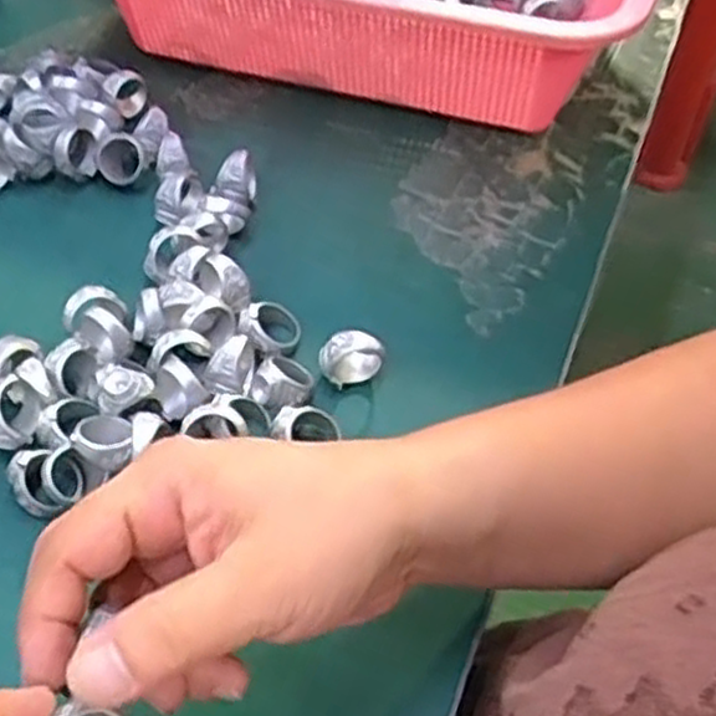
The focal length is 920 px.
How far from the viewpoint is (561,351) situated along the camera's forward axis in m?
0.42

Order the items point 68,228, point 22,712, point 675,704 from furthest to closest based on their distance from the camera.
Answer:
point 68,228, point 22,712, point 675,704

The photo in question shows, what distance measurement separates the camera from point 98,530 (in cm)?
24.1

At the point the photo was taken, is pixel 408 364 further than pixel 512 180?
No

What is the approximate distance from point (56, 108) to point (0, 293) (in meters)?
0.11

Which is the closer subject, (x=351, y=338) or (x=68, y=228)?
(x=351, y=338)

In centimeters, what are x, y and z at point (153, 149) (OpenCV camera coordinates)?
(-10.5, -10.7, 46.5)

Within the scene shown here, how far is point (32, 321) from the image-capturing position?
1.350 feet

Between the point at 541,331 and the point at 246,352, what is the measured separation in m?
0.13

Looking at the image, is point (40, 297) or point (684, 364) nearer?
point (684, 364)

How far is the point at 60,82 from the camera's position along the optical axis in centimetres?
48.0

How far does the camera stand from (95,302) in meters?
0.39

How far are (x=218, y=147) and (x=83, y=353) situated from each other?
0.529 feet

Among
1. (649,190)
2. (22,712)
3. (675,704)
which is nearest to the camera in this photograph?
(675,704)

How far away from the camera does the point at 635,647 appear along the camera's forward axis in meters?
0.22

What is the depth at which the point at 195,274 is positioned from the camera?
411mm

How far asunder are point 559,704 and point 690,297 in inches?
49.11

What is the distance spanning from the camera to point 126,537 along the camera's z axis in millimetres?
243

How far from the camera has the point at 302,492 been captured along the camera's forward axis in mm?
247

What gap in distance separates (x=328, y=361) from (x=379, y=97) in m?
0.18

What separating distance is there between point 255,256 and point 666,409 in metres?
0.21

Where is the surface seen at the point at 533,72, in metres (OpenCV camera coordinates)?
(0.081, -0.133, 0.448)

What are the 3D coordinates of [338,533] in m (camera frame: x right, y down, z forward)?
(-0.005, 0.046, 0.241)
